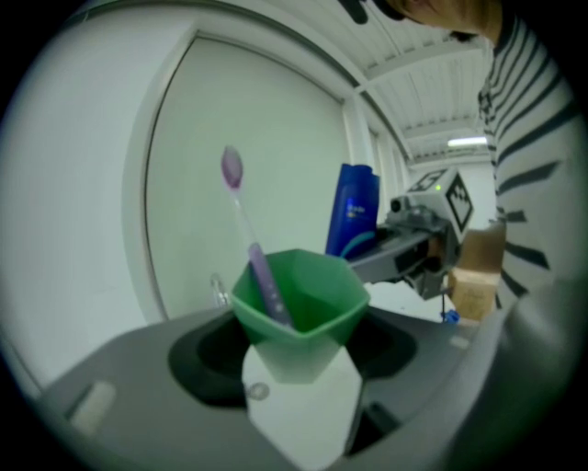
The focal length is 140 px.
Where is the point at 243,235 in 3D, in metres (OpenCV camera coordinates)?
(-0.248, 0.003, 0.635)

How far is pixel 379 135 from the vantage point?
178.1 centimetres

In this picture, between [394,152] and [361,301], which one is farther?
[394,152]

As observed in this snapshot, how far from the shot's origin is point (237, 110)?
0.577 m

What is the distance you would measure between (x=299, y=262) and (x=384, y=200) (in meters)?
2.031

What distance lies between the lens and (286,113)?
0.783m

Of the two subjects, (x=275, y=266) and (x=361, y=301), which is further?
(x=275, y=266)

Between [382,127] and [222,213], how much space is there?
8.551ft

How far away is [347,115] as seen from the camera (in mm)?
1213

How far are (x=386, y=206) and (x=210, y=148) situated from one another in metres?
2.000

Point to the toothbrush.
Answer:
(246, 229)

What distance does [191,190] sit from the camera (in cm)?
48.5

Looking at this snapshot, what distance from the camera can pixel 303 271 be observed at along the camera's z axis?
0.100 m

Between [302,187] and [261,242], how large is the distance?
454 mm

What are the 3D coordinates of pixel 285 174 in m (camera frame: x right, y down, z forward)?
(-0.060, -0.366, 0.789)

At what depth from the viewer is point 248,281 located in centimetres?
8.0

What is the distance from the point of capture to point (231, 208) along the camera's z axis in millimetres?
600

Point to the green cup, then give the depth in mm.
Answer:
[300, 302], 105 mm

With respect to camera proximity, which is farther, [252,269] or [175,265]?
[175,265]
